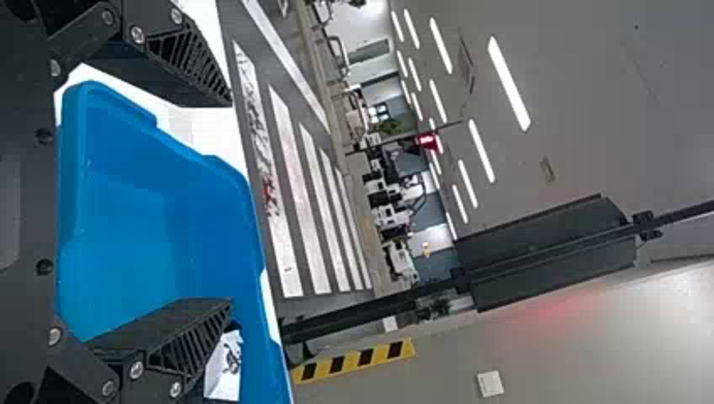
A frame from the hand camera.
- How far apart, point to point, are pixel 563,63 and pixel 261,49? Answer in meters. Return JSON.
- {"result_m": 3.11}
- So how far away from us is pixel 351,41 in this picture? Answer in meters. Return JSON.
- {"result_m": 7.72}
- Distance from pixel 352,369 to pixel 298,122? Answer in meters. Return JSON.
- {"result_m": 3.29}
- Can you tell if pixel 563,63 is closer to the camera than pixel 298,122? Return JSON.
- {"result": true}
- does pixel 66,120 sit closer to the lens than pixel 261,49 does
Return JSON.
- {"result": true}
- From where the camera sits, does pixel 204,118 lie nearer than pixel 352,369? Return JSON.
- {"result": true}
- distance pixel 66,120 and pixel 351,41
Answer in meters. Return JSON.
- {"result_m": 8.19}
